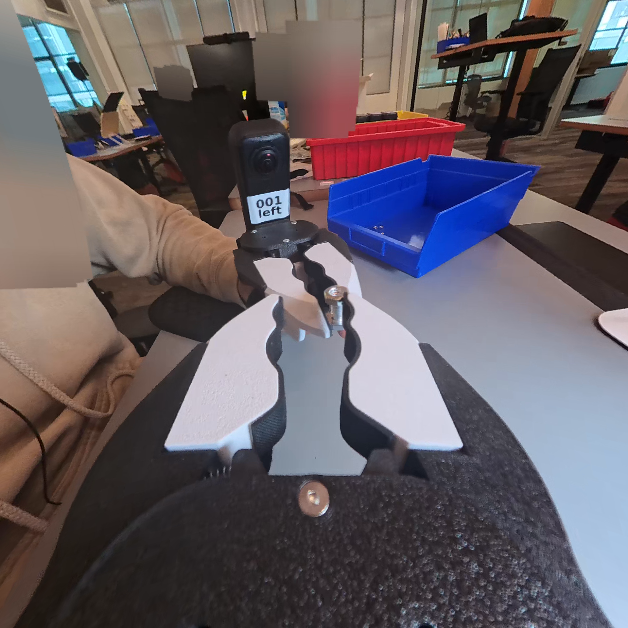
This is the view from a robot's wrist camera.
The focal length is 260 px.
Operator: Could you estimate how far the blue bin seen at column 476, row 217 is from the camera?
Robot: 0.39 meters.
Operator: From this vantage point, how far off is the spot at pixel column 610, row 379?
Robot: Maybe 0.25 meters.
Operator: Distance of the spot at pixel column 521, row 58 from the lens?
Robot: It's 2.28 meters away.
Operator: Is the spot at pixel column 120, row 82 at a shallower depth than the spot at pixel column 38, row 478? Return a boolean.
Robot: False
